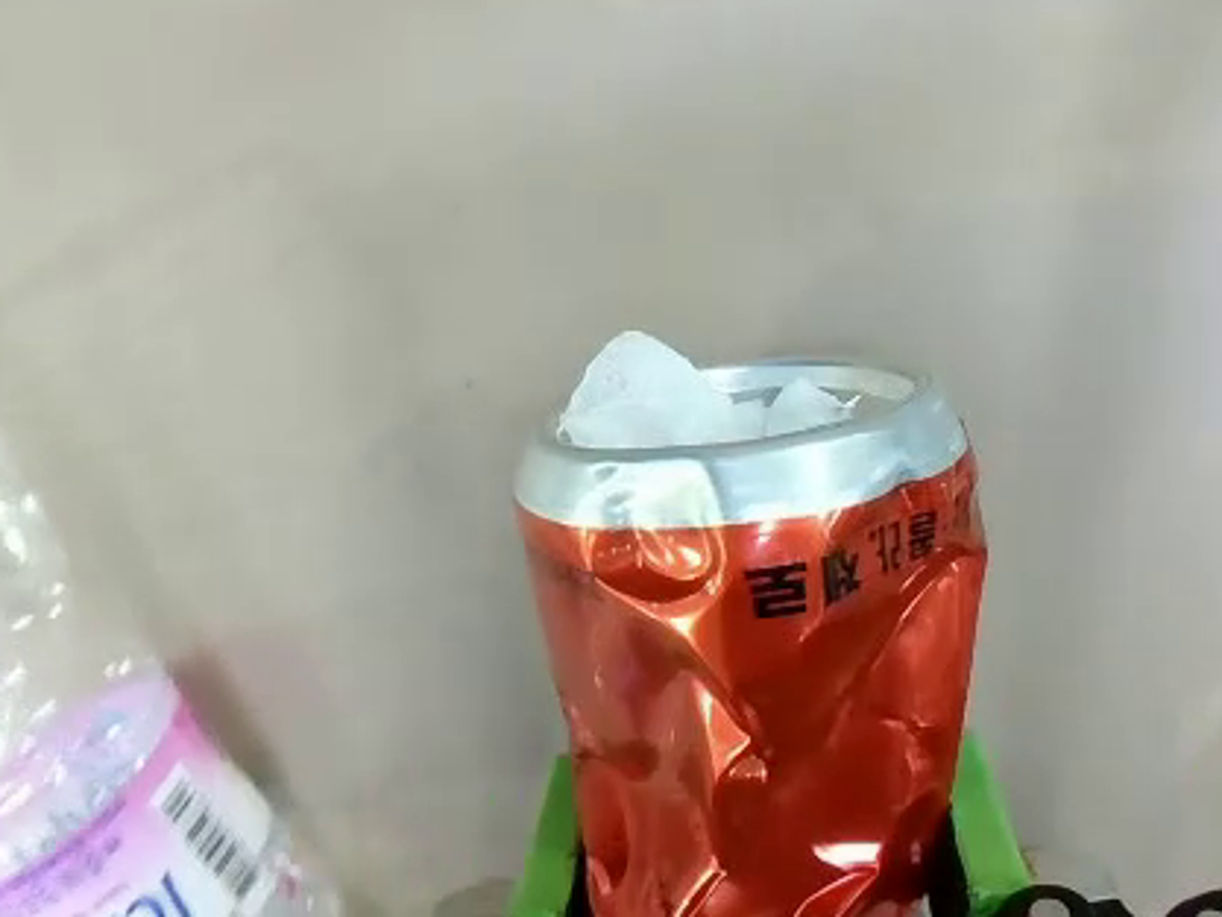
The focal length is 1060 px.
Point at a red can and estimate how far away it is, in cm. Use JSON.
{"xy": [763, 713], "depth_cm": 10.5}
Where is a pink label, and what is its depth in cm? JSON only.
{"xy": [121, 854], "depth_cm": 13.8}
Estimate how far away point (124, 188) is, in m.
0.153
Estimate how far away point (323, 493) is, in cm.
16.6
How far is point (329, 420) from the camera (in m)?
0.162
